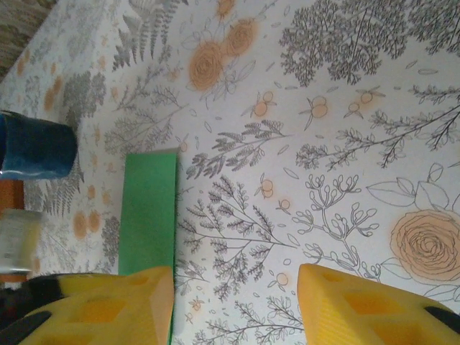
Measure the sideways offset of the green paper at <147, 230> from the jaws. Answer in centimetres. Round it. In the left-right direction, the green paper at <147, 230> is displaced from the claw by 9 centimetres to the left.
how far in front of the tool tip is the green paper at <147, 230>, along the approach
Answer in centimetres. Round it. The remaining forward travel before the fingers are even with the green paper at <147, 230> is 18 centimetres.
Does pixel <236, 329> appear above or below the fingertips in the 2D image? Pixel <236, 329> appears below the fingertips in the 2D image.
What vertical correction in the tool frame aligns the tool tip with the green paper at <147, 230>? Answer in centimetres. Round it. The TCP, moving up or down in gripper coordinates to center on the green paper at <147, 230>, needs to go 11 centimetres down.
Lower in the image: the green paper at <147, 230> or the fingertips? In the image, the fingertips appear lower than the green paper at <147, 230>.
